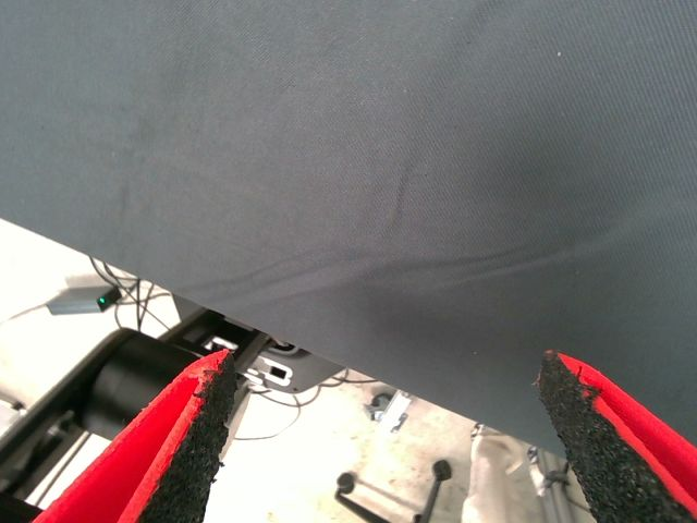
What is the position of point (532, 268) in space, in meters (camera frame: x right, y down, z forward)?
(0.073, 0.000, 0.169)

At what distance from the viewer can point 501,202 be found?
0.525 ft

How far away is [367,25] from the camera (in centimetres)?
14.3

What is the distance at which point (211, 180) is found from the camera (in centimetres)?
18.0

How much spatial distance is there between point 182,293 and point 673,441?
0.20 m

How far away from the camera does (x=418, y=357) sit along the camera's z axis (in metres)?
0.20

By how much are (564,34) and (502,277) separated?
3.48 inches

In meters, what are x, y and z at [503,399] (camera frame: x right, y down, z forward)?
(0.073, 0.062, 0.199)

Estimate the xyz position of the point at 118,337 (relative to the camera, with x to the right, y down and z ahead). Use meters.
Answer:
(-0.278, 0.081, 0.496)

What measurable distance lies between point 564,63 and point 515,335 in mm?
107

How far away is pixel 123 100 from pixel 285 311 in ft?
0.37

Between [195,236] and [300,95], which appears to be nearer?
[300,95]

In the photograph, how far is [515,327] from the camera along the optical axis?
0.597 ft

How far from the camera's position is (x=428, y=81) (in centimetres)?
14.7

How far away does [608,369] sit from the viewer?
0.18 meters

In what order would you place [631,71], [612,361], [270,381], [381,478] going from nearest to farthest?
[631,71], [612,361], [270,381], [381,478]

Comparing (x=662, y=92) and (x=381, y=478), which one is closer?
(x=662, y=92)

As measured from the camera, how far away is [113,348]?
18.94 inches

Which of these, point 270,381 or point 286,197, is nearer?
point 286,197

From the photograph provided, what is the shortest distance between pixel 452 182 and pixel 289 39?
3.11 inches

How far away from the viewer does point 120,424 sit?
461 millimetres

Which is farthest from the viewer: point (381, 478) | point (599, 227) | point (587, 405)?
point (381, 478)

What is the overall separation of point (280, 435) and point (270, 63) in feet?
5.57
